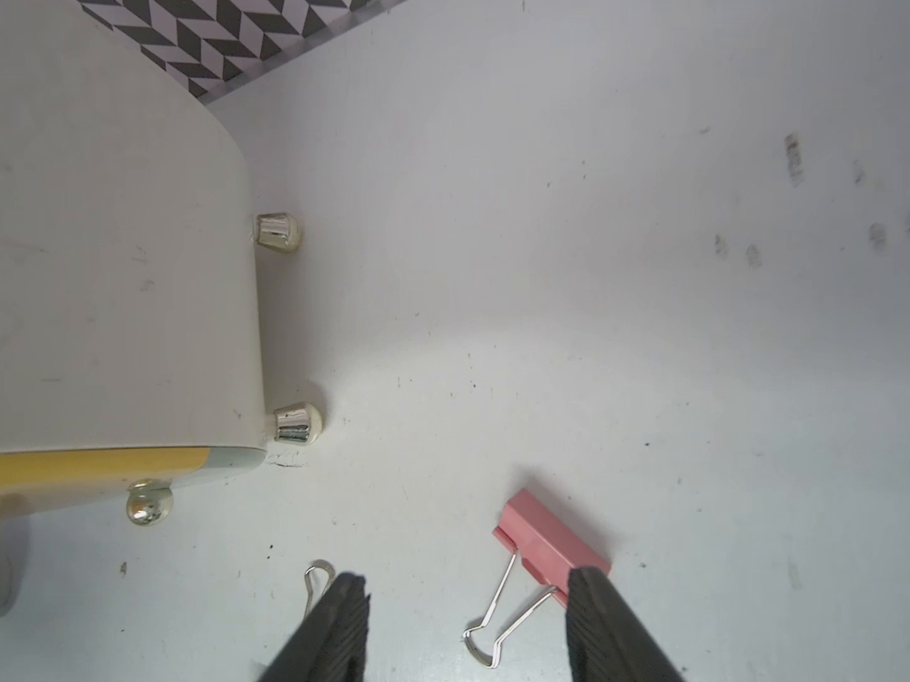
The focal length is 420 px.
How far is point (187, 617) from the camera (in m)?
0.298
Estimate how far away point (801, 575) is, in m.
0.158
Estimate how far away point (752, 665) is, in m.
0.161
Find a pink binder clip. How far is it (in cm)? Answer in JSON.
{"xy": [536, 539], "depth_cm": 18.9}
